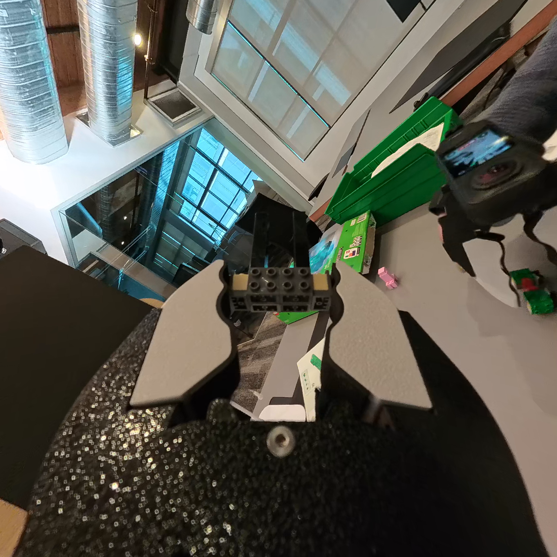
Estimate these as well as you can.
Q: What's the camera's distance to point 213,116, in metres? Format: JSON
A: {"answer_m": 3.959}
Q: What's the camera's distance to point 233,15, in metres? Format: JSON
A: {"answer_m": 3.207}
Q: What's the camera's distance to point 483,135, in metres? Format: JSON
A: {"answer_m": 0.176}
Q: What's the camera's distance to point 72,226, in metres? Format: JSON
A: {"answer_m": 2.879}
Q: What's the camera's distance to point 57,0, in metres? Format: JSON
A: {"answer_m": 2.141}
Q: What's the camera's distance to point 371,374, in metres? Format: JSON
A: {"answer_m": 0.068}
